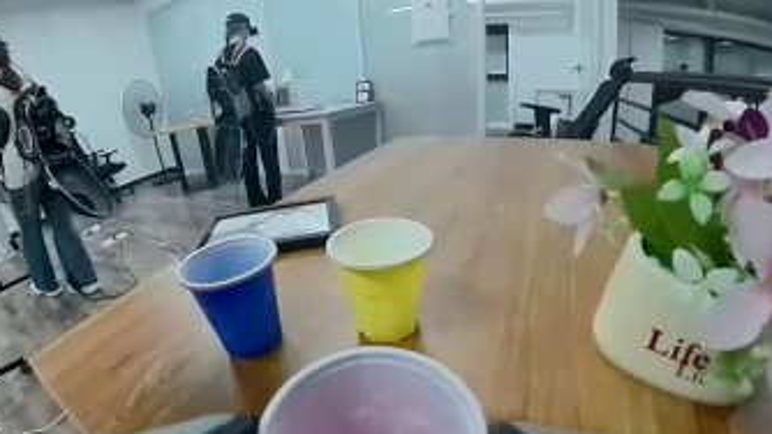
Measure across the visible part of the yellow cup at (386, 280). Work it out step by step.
Actual size ≈ 5.8 cm
Edges: (338, 272), (422, 286)
Apparent size = √((422 − 338)² + (286 − 272)²) = 85 px
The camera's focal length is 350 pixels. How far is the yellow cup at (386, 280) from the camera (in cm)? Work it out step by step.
Depth = focal length × actual size / apparent size = 350 × 5.8 / 85 = 23.9 cm
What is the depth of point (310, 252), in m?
0.41
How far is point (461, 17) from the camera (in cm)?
254.5
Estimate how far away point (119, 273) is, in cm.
213.4
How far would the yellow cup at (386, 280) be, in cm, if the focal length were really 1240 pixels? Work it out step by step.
Depth = focal length × actual size / apparent size = 1240 × 5.8 / 85 = 84.6 cm
